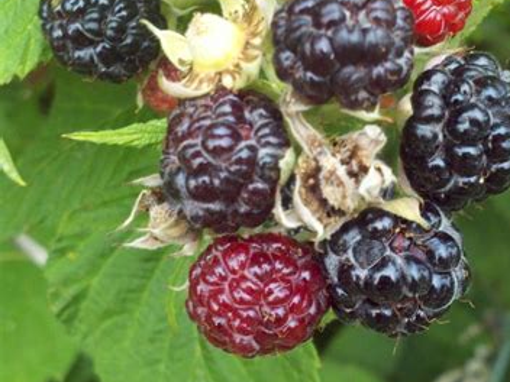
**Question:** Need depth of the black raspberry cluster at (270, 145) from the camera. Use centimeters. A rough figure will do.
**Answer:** Looks like 12 cm.

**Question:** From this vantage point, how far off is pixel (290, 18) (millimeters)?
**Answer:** I'd estimate 122 mm.

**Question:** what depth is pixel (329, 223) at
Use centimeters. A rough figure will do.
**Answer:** 12 cm or so.

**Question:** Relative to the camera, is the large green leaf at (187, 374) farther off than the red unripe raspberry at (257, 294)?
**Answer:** Yes.

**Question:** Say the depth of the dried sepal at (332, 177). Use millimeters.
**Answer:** About 122 mm from the camera.

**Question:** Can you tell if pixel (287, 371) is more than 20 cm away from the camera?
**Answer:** No.

